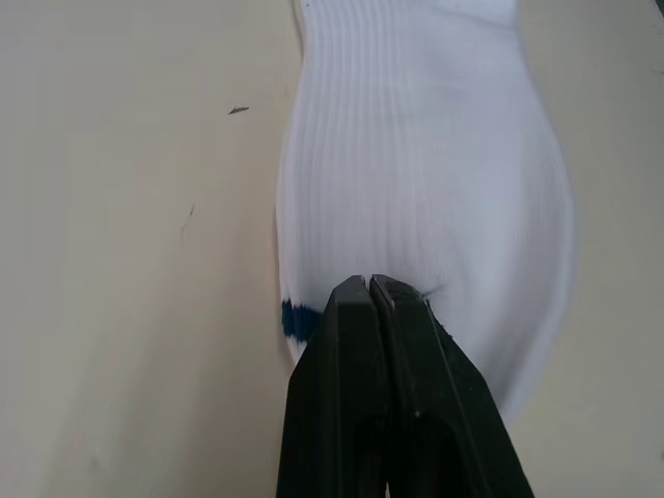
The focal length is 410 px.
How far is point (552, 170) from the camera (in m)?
0.113
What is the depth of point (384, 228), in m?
0.107
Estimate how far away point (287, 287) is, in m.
0.101
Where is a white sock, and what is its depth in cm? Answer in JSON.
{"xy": [422, 176], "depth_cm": 11.3}
